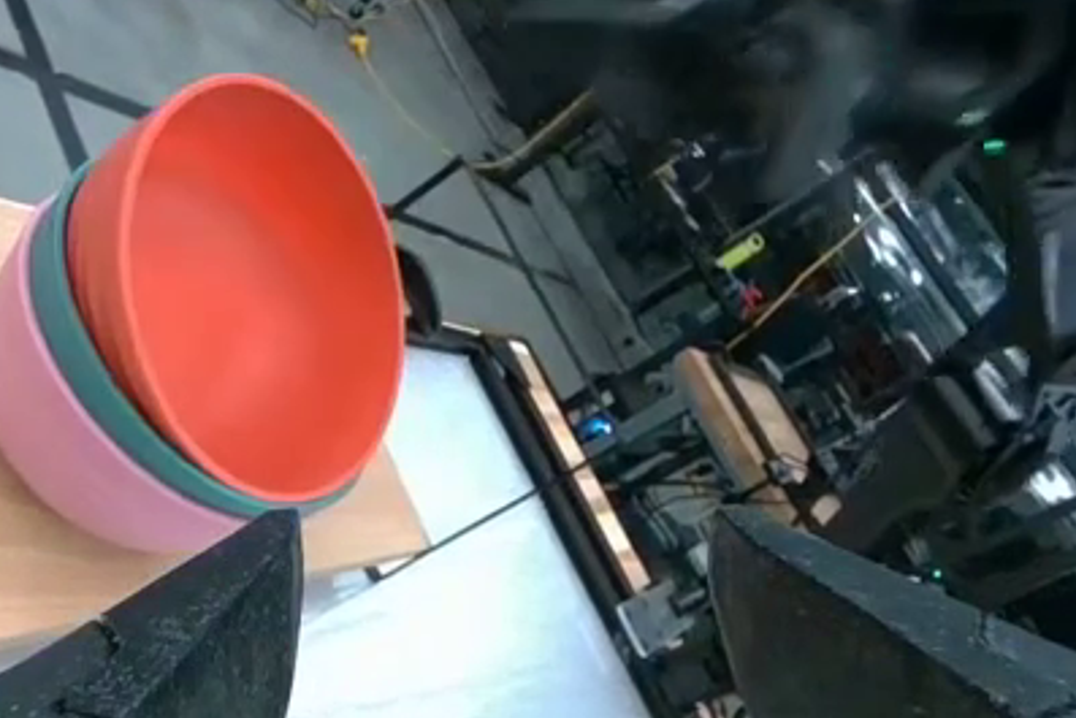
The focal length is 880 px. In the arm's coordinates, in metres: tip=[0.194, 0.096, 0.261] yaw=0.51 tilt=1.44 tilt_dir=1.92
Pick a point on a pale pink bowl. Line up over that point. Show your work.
Pale pink bowl: pixel (42, 429)
Where the gripper would land: below the image
Offset right in the image ≈ -0.026 m
Offset up in the image ≈ 0.106 m
Image right, in the arm's axes = (cos(yaw), sin(yaw)) = (cos(0.51), sin(0.51)) = (0.873, 0.488)
Image up, in the arm's axes = (-sin(yaw), cos(yaw)) = (-0.488, 0.873)
Move = offset right · image right + offset up · image up = -0.026 · (0.873, 0.488) + 0.106 · (-0.488, 0.873) = (-0.074, 0.080) m
Target = tip + move = (0.194, 0.096) + (-0.074, 0.080) = (0.120, 0.176) m
Distance to move = √((-0.074)² + 0.080²) = 0.109 m
Lined up already (within 0.02 m)? 0.109 ≥ 0.02, so no
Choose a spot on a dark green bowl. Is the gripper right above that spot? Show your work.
Dark green bowl: pixel (104, 388)
Where the gripper would land: below the image
Offset right in the image ≈ -0.026 m
Offset up in the image ≈ 0.101 m
Image right, in the arm's axes = (cos(yaw), sin(yaw)) = (cos(0.51), sin(0.51)) = (0.873, 0.488)
Image up, in the arm's axes = (-sin(yaw), cos(yaw)) = (-0.488, 0.873)
Move = offset right · image right + offset up · image up = -0.026 · (0.873, 0.488) + 0.101 · (-0.488, 0.873) = (-0.072, 0.075) m
Target = tip + move = (0.194, 0.096) + (-0.072, 0.075) = (0.122, 0.171) m
Distance to move = √((-0.072)² + 0.075²) = 0.104 m
Lined up (within 0.02 m)? 0.104 ≥ 0.02, so no
